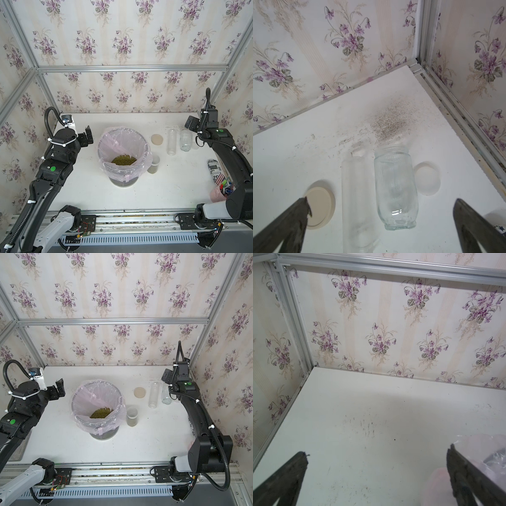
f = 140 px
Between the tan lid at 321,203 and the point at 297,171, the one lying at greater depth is the point at 297,171.
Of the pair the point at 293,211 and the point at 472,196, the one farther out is the point at 472,196.
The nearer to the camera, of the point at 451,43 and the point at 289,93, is the point at 451,43.
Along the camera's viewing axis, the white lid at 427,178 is 32.1cm out.
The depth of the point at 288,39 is 34.3cm.
